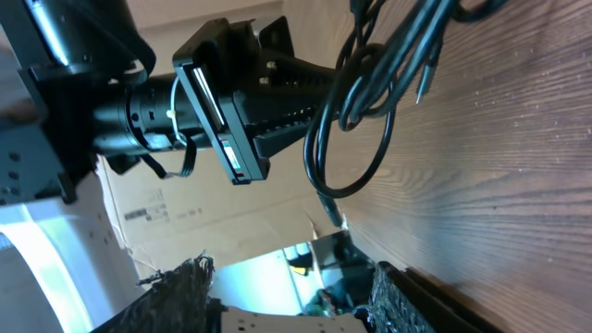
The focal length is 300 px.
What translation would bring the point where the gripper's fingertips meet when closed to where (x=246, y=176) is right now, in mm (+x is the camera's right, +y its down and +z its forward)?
(-33, -27, 114)

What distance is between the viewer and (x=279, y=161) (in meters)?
0.979

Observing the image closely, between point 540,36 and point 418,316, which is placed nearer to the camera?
point 418,316

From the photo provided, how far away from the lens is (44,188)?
0.203 metres

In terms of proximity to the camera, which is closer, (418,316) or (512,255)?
(418,316)

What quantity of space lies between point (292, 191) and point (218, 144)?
0.782 meters

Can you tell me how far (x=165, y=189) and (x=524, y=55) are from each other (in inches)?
36.08

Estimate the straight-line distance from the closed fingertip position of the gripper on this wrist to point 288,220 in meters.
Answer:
0.875

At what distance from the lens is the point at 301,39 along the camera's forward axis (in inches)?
32.52

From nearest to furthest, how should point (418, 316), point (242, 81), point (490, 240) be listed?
point (418, 316) → point (242, 81) → point (490, 240)

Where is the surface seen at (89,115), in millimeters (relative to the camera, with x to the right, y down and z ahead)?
(-143, -35, 208)

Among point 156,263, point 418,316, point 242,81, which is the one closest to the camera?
point 418,316

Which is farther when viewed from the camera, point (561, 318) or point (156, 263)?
point (156, 263)

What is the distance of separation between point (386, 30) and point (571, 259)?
0.324 m

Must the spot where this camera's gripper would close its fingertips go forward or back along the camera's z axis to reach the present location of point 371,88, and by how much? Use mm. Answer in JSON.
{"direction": "forward", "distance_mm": 37}

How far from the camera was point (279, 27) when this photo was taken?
0.248m

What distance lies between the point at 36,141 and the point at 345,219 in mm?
865

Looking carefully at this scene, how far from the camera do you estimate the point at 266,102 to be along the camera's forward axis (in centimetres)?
17.2

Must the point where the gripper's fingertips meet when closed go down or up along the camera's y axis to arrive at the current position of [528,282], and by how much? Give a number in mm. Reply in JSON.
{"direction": "down", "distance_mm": 82}

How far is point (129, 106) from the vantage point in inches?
7.88

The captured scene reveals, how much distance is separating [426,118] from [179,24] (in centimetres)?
79.2

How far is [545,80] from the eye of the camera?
22.2cm

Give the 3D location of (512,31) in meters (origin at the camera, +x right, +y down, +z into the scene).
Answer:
(0.173, -0.105, 0.234)

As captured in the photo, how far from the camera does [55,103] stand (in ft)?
0.642

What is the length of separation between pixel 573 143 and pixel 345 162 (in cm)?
56.4

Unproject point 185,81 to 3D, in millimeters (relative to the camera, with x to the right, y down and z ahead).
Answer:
(-60, -46, 166)

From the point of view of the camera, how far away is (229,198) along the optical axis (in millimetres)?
940
